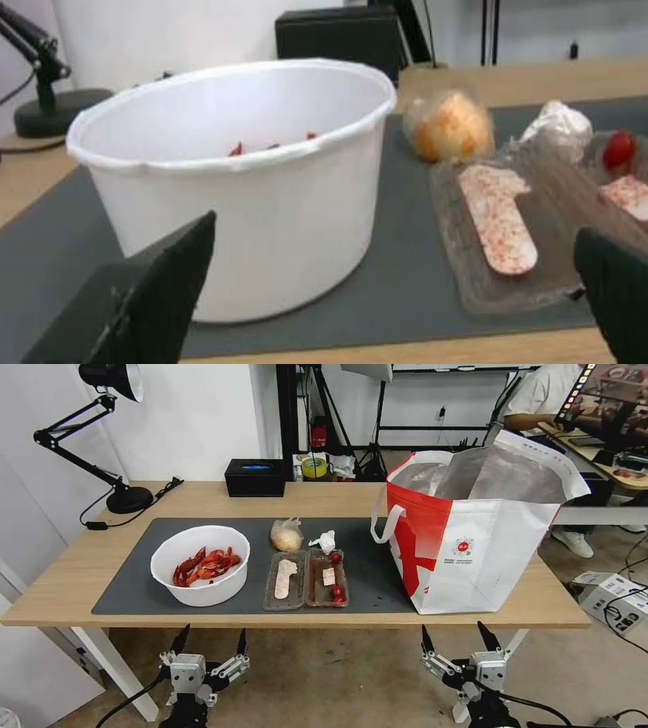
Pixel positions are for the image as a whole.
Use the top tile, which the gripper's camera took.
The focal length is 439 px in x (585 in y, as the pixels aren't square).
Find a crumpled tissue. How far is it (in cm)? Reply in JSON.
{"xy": [561, 126], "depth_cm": 46.6}
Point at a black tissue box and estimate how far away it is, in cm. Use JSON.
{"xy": [338, 32], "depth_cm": 71.1}
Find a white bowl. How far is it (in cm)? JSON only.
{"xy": [238, 180], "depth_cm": 25.8}
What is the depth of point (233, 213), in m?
0.265
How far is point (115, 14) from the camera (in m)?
0.828
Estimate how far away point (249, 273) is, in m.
0.284
